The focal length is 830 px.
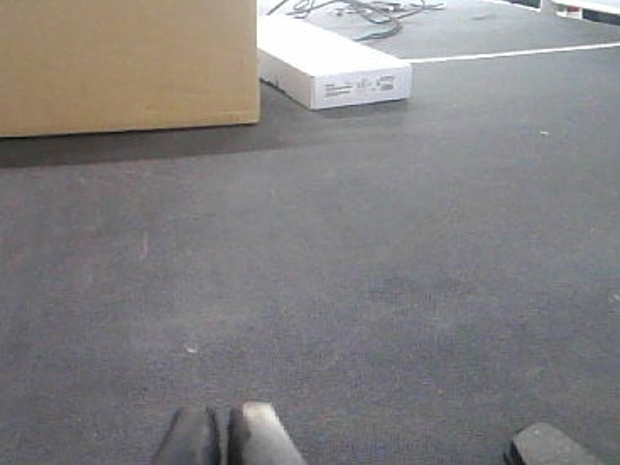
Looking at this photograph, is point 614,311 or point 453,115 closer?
point 614,311

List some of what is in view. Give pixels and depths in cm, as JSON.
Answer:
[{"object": "cardboard box", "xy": [48, 19], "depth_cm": 93.7}, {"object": "white carton", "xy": [333, 65], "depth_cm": 112.9}]

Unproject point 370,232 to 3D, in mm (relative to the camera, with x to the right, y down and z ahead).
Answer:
(49, 0, 689)

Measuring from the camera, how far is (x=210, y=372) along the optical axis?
483 millimetres

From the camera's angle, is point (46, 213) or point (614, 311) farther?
point (46, 213)

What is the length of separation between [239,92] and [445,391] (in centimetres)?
62.1

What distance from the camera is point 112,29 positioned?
953 millimetres

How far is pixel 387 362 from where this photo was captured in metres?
0.493

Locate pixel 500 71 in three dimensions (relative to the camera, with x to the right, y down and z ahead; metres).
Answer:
(0.278, -0.236, 1.278)

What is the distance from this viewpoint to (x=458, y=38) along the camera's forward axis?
1.602 meters

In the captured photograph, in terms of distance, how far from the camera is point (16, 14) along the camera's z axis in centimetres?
92.8

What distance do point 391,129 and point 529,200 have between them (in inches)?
10.65

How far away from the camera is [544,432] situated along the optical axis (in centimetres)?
41.2

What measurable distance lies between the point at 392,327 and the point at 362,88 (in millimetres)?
624

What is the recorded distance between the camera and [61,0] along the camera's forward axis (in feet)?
3.056

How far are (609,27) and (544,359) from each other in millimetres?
1270

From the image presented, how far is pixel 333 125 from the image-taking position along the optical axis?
1.011 meters
